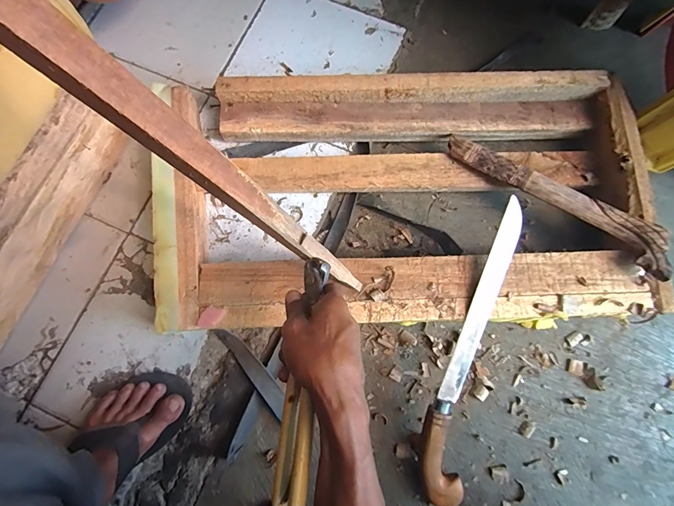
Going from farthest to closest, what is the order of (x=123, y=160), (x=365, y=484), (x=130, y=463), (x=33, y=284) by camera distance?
(x=123, y=160) → (x=33, y=284) → (x=130, y=463) → (x=365, y=484)

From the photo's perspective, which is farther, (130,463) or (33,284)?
(33,284)

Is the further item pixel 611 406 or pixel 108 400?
pixel 611 406

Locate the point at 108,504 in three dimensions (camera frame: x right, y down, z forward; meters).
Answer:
(-0.332, 0.362, 0.516)

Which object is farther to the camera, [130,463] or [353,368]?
[130,463]

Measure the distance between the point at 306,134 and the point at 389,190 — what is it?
0.579 feet

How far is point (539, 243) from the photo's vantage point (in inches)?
24.63

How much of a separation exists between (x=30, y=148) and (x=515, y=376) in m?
0.801

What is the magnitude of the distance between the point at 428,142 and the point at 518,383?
43.8cm

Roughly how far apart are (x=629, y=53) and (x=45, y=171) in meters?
1.074

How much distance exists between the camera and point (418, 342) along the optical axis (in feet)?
1.971

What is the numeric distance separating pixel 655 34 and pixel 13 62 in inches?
42.90

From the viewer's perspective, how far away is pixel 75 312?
1.866ft

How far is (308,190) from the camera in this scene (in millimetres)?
614

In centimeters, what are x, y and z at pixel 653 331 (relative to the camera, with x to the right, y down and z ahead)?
(52.5, 12.9, 62.0)

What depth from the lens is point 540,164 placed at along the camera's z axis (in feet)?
2.047

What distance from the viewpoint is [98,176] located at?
1.943 ft

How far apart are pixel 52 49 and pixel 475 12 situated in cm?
80.3

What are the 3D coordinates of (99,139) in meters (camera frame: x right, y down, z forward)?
(-0.393, -0.189, 0.559)

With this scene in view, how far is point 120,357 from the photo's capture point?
1.843ft

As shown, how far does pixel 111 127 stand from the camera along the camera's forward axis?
22.72 inches

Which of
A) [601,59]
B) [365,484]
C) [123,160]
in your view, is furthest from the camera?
[601,59]

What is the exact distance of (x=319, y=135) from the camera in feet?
2.041
